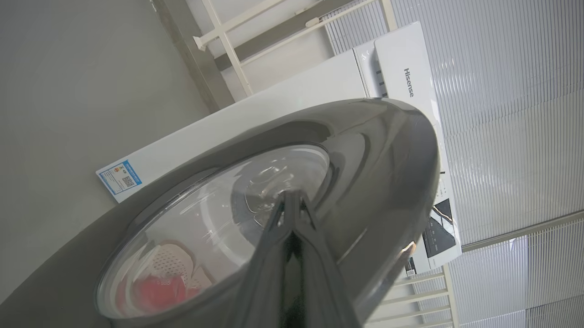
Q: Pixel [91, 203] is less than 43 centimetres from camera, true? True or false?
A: False
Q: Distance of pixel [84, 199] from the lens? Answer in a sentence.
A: The estimated depth of pixel [84, 199] from the camera is 54.7 centimetres.
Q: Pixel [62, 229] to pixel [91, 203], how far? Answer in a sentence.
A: Pixel [62, 229] and pixel [91, 203] sit about 9.1 centimetres from each other.
